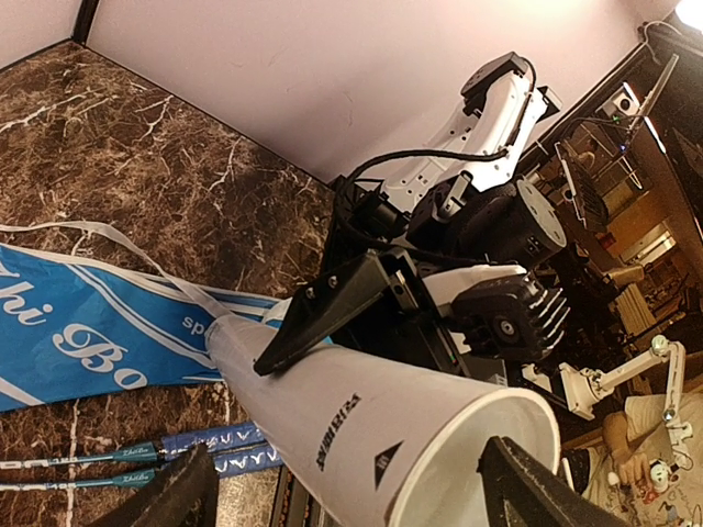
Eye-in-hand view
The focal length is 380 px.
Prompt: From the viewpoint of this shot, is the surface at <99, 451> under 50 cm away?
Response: Yes

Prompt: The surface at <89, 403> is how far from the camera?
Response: ~30.5 cm

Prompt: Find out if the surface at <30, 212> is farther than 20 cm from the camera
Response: Yes

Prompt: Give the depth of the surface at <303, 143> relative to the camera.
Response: ~80.5 cm

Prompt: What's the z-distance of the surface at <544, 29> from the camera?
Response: ~56.0 cm

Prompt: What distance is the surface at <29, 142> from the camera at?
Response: ~40.5 cm

